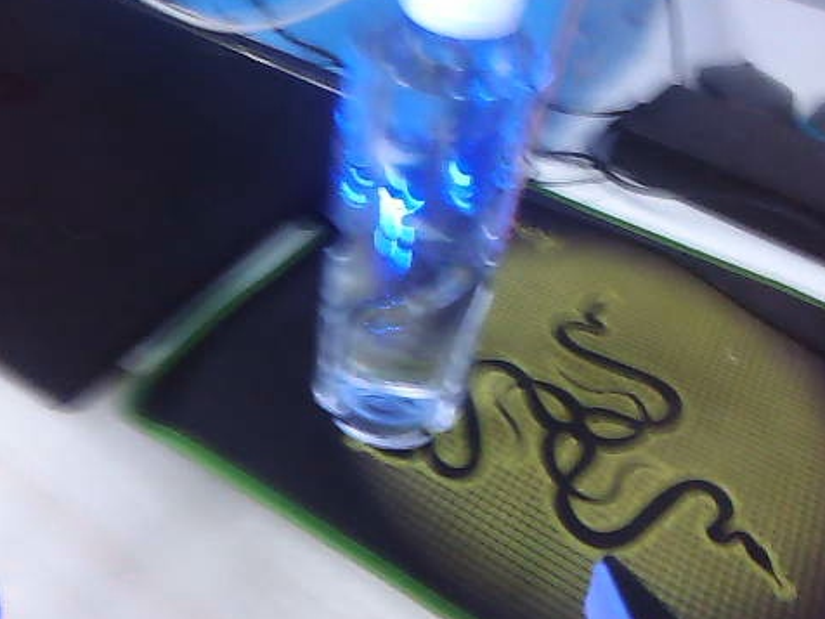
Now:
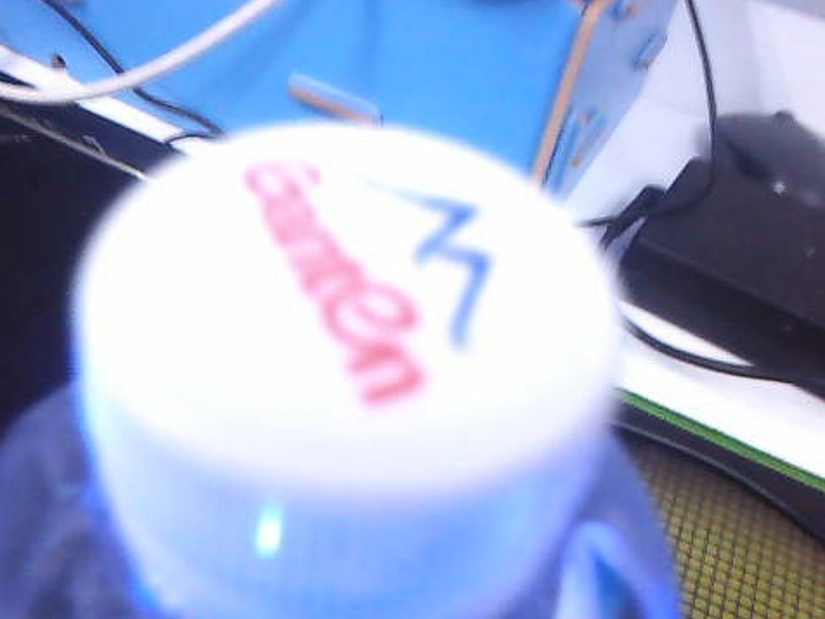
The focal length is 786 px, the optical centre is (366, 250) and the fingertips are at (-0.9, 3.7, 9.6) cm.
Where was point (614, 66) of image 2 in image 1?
[611, 14]
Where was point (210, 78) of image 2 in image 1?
[339, 26]
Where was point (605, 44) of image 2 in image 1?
out of view
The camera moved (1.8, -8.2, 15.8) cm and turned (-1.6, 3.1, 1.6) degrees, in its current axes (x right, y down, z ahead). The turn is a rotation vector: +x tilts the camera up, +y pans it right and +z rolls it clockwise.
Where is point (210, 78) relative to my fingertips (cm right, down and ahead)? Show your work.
Same point in image 1: (339, 26)
Lens distortion: small
With the camera's turn undone = (339, 26) rotated by (1.6, -3.1, -1.6) degrees = (289, 3)
Shift in x = 289 − 210 = 79 px
Pixels from centre = 289 − 366 = -77 px
Depth = (focal length × move right − pixels from centre × move ahead) / shift = (786 × 1.8 − (-77) × 15.8) / 79 = (1414.8 − (-1216.6)) / 79 = 2631.4 / 79 = 33.3 cm
Right of the camera = (x − centre x) × depth / focal length = (210 − 366) × 33.3 / 786 = -6.6 cm
Down from the camera = (y − centre y) × depth / focal length = (78 − 250) × 33.3 / 786 = -7.3 cm
From the fingertips = (right, down, depth) − fingertips = (-6.6, -7.3, 33.3) − (-0.9, 3.7, 9.6) = (-5.7, -11.0, 23.7) cm
Between the fingers? no
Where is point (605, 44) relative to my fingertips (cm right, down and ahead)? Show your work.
Same point in image 1: out of view, so can't triangulate
Depth by eye ≈ 27.0 cm
Right of the camera = (x − centre x) × depth / focal length = (605 − 366) × 27.0 / 786 = 8.2 cm
Down from the camera = (y − centre y) × depth / focal length = (44 − 250) × 27.0 / 786 = -7.1 cm
From the fingertips = (right, down, depth) − fingertips = (8.2, -7.1, 27.0) − (-0.9, 3.7, 9.6) = (9.1, -10.8, 17.4) cm
Between the fingers? no
